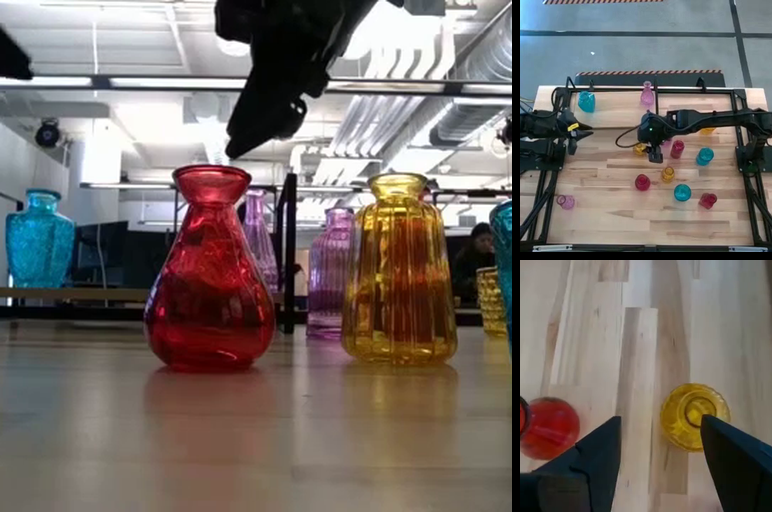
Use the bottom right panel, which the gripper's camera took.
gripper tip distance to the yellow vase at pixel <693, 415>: 73 millimetres
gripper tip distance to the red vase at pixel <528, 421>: 115 millimetres
